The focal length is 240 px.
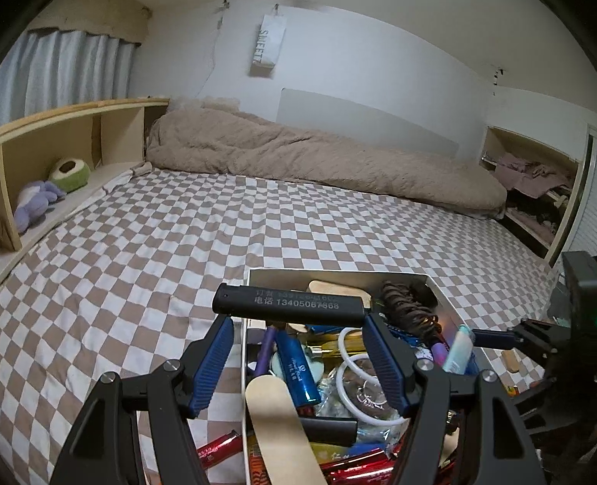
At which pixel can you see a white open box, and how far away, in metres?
[437, 288], 0.291 metres

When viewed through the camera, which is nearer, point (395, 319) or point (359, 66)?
point (395, 319)

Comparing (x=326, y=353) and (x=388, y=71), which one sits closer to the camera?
(x=326, y=353)

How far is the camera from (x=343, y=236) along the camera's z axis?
61.3cm

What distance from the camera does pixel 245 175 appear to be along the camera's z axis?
2.964 ft

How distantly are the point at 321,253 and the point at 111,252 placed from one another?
1.505 ft

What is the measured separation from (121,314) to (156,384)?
1.023ft

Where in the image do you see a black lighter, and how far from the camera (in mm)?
(291, 305), 113 mm

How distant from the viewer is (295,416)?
13.5 centimetres

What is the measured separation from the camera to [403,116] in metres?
1.127

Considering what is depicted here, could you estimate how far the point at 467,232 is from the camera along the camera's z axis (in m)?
0.846

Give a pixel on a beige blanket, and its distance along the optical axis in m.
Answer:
(318, 163), 0.957 m

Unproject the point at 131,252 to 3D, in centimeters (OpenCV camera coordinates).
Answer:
(-34.0, 1.5, 39.4)

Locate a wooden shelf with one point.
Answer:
[68, 147]

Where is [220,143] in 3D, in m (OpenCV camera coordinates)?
(-0.311, -0.402, 0.853)

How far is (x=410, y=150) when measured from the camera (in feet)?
3.673

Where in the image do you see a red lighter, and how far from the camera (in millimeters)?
(218, 449), 156 millimeters

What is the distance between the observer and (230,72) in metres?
0.949

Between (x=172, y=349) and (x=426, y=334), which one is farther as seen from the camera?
(x=172, y=349)

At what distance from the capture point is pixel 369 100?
107.9 centimetres

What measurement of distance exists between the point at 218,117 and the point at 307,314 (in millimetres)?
994

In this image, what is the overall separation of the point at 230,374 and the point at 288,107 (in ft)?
3.933
